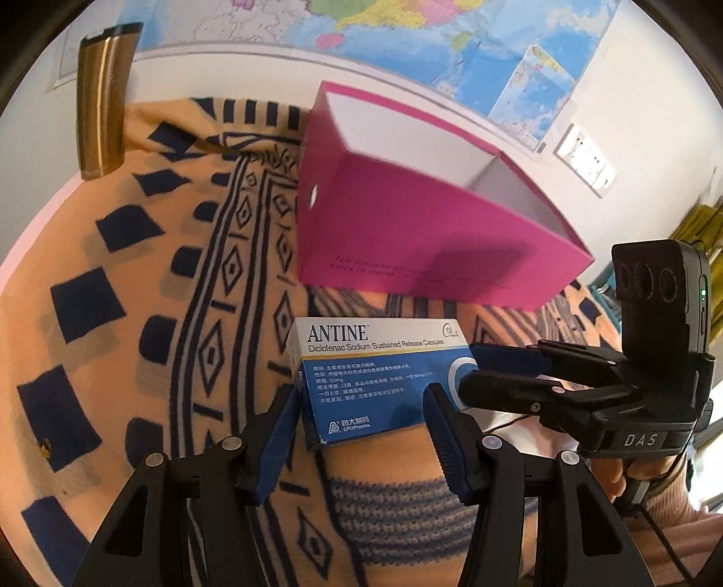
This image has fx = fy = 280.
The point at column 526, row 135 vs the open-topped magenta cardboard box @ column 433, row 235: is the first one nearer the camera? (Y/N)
N

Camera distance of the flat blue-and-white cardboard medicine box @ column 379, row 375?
about 129 mm

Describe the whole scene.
A medicine box sits between dark gripper fingers, above an orange-brown cloth with dark geometric patterns. Behind it are an open pink box and a shiny gold-brown cylindrical container, with a map and a socket panel on the white wall. On the right, a hand is partly visible by another black gripper device marked DAS.

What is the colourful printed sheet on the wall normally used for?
It is a map, used for looking up where places are.

